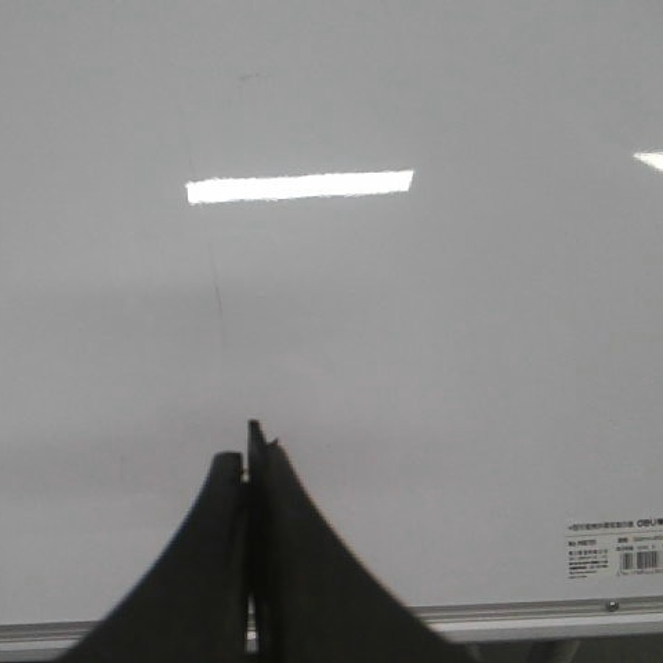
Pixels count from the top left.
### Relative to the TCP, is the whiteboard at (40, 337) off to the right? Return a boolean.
false

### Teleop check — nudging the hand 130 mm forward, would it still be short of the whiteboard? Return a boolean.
true

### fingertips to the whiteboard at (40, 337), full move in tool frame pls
94 mm to the left, 45 mm down, 183 mm forward

